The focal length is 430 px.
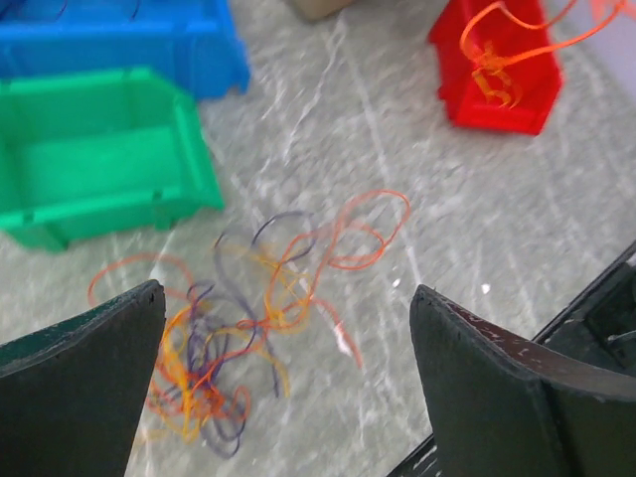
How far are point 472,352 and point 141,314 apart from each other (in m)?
0.091

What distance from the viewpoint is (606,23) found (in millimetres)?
651

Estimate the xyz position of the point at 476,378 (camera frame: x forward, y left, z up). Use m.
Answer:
(0.092, -0.034, -0.030)

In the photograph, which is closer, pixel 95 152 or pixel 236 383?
pixel 236 383

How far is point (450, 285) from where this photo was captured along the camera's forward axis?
1.513ft

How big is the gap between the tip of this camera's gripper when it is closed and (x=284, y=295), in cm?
26.2

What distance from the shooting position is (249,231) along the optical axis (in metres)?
0.419

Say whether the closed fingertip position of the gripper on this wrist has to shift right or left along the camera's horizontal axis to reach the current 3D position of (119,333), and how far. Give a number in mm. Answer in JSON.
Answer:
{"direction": "left", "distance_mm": 41}

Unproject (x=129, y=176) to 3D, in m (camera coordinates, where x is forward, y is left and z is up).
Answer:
(0.400, 0.179, 0.059)

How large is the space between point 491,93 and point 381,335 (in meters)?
0.342

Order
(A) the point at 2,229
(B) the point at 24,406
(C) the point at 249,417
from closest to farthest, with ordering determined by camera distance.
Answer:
(B) the point at 24,406
(A) the point at 2,229
(C) the point at 249,417

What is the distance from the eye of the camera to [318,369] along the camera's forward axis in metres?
0.394

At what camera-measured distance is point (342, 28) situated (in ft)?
1.768

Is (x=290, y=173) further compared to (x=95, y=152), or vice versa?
(x=290, y=173)

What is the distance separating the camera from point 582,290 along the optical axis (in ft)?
1.670

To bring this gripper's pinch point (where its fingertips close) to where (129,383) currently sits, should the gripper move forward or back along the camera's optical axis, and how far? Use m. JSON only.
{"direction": "back", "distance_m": 0.032}

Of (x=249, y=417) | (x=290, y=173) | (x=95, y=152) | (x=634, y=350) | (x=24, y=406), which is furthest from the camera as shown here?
(x=634, y=350)

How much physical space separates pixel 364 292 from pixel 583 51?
1.789ft

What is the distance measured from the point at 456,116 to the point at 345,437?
1.206 feet

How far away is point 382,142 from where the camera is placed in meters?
0.498

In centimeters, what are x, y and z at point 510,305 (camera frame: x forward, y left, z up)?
(47.5, -21.0, -7.4)

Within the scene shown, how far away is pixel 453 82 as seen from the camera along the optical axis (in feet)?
1.680

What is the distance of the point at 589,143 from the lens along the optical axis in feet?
1.954

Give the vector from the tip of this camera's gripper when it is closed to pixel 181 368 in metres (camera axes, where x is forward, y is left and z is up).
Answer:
(0.212, 0.106, -0.092)

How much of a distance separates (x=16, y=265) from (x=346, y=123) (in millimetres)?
355

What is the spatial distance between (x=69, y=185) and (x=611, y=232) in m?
0.626

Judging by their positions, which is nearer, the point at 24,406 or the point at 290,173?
the point at 24,406
